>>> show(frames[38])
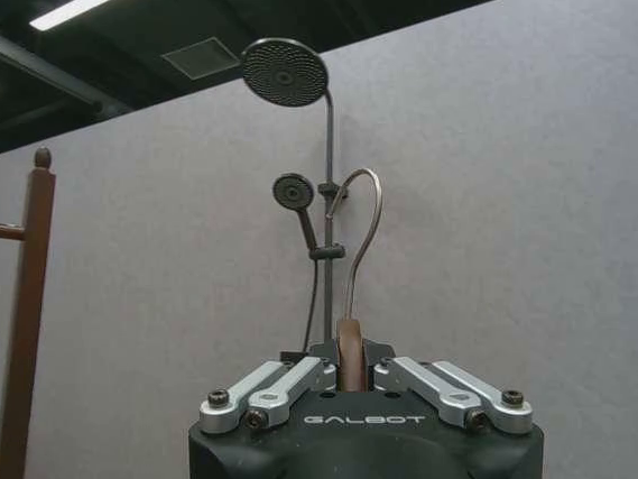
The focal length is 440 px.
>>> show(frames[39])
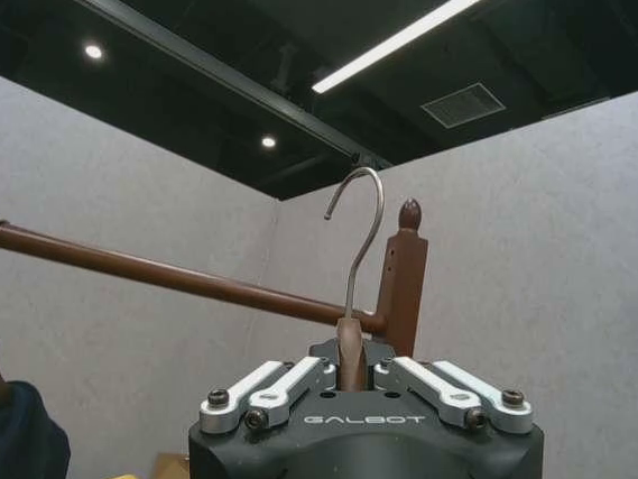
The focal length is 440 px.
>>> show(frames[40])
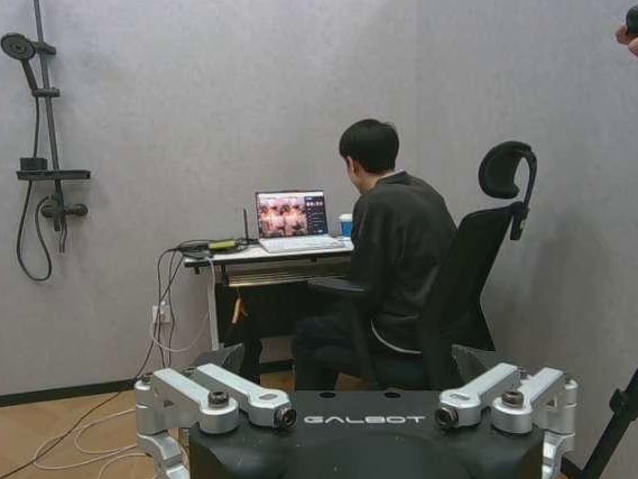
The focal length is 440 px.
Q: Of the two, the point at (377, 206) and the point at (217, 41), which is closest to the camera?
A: the point at (377, 206)
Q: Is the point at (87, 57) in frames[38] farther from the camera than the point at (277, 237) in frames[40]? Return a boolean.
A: true
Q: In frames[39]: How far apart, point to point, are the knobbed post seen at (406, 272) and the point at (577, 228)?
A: around 0.88 m
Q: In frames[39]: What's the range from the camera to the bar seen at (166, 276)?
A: around 0.42 m
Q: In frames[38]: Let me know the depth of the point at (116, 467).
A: around 1.61 m
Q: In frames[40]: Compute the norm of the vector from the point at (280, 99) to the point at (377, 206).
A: around 1.18 m
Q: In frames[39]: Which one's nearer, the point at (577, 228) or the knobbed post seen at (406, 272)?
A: the knobbed post seen at (406, 272)
